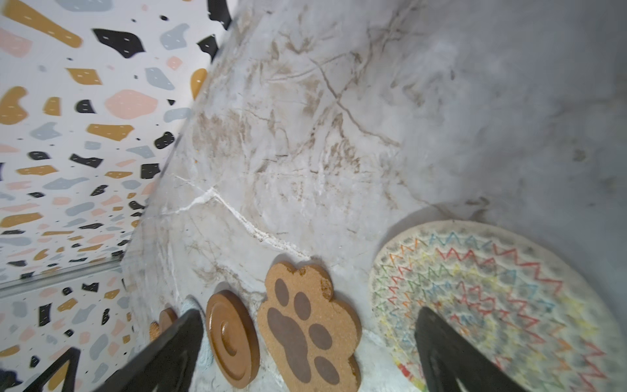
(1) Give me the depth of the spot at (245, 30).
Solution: Roughly 228 millimetres
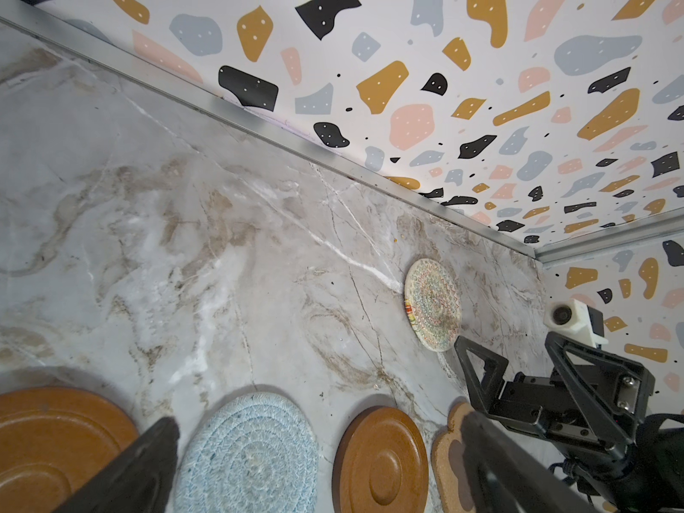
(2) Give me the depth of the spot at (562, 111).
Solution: Roughly 330 millimetres
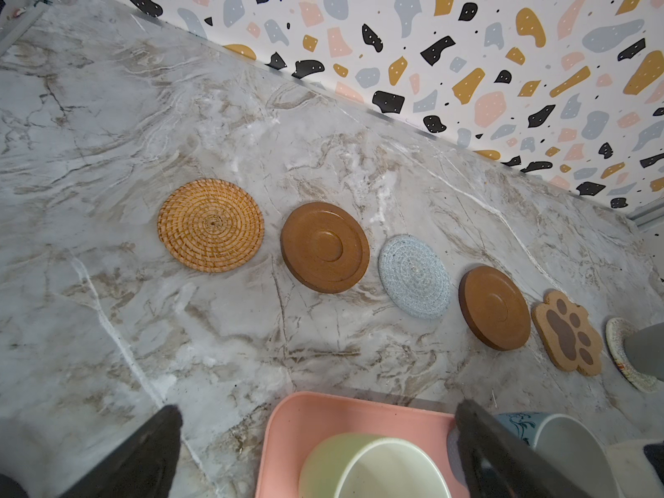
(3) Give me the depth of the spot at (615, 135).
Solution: Roughly 551 millimetres
